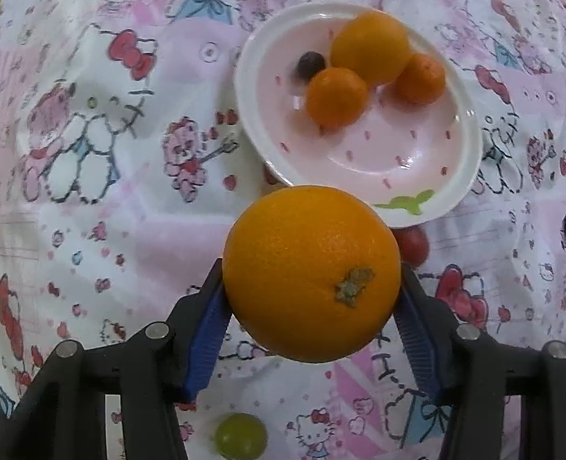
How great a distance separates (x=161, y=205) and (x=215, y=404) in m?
0.126

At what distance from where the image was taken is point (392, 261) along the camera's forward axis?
0.096 meters

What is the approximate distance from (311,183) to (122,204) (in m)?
0.118

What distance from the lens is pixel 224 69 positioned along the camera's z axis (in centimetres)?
20.7

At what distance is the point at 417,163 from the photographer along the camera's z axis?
23.4 cm

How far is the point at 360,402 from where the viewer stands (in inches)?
7.46

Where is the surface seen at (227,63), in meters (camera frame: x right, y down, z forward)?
(-0.041, -0.117, 0.208)

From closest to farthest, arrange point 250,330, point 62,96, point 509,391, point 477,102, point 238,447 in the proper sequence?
point 509,391 < point 250,330 < point 238,447 < point 62,96 < point 477,102

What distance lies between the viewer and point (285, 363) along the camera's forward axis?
0.191m

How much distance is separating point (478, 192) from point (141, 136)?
254 mm

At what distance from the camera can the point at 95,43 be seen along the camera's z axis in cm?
18.1

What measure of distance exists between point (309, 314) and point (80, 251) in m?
0.154

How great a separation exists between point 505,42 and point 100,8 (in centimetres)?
42.3

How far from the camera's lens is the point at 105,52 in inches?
7.19

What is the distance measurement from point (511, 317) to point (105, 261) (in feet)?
0.943

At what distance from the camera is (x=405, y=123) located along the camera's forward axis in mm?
243

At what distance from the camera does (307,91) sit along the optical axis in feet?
0.677

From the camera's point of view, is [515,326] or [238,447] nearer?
[238,447]

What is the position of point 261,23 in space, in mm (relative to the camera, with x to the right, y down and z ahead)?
(-21, -166, 228)

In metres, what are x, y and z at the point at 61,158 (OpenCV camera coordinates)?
(-0.148, -0.041, 0.176)

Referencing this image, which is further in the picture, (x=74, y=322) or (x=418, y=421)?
(x=418, y=421)

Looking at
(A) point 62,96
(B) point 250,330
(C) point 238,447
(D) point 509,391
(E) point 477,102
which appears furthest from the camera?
(E) point 477,102

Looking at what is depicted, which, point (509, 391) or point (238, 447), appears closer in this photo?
point (509, 391)
